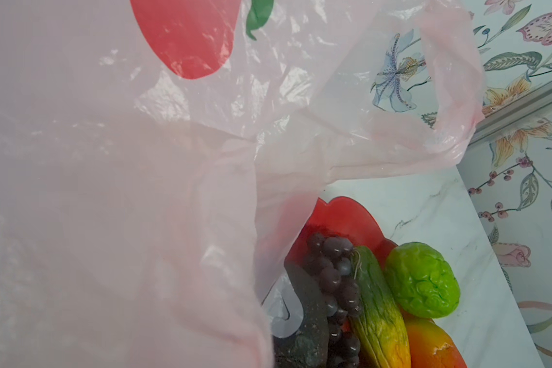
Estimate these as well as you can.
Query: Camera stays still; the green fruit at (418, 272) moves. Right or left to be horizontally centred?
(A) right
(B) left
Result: B
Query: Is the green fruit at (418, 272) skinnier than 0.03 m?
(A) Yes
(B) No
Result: B
